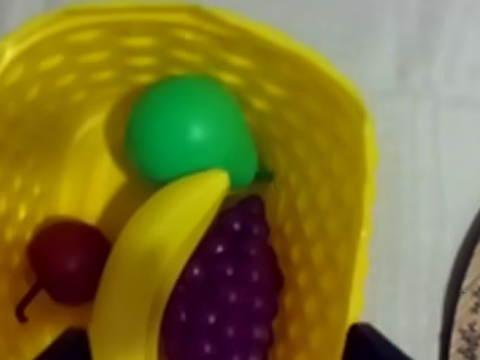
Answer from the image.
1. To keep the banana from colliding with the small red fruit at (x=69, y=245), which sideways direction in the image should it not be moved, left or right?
Left.
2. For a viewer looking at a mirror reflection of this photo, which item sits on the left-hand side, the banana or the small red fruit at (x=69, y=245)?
The banana.
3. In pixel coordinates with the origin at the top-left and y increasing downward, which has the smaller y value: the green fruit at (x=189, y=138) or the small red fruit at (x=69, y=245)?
The green fruit.
